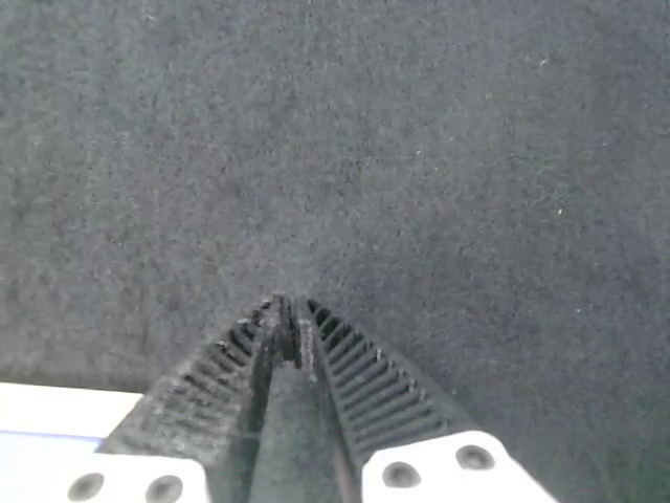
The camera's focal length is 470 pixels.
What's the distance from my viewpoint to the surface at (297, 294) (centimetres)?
14.8 centimetres
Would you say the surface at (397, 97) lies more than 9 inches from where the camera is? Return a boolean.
false
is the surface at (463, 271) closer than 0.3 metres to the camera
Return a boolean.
true
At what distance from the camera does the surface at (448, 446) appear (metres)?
0.079 metres
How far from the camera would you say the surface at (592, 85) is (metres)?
0.154 metres
